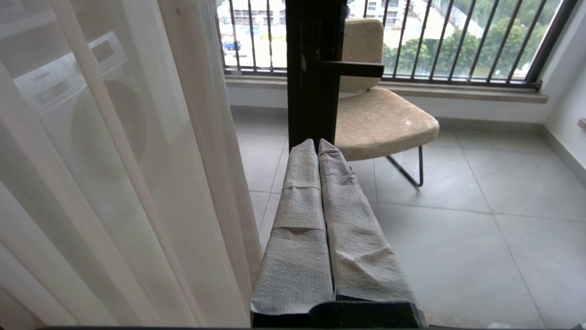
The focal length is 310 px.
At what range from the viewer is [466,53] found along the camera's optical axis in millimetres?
1866

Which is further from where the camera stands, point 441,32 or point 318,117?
point 441,32

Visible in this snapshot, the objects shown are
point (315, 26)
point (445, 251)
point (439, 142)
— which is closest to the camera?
point (315, 26)

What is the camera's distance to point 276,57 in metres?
2.040

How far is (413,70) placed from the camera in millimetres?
1969

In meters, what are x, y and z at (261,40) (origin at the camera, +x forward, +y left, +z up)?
(1.981, 0.199, 0.788)

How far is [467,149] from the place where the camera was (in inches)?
73.57

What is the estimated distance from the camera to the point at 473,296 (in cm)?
121.6

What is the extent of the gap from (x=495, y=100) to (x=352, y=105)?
955mm

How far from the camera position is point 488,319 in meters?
1.143

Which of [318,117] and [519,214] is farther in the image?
[519,214]

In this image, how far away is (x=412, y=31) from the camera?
183.3cm

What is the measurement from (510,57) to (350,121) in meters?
1.134

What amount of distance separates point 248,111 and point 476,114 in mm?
1489

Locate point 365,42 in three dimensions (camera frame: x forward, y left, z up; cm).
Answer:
(161.5, -37.8, 62.8)

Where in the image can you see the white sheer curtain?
[105, 183]

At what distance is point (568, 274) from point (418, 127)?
2.773 ft

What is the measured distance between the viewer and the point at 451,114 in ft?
6.564
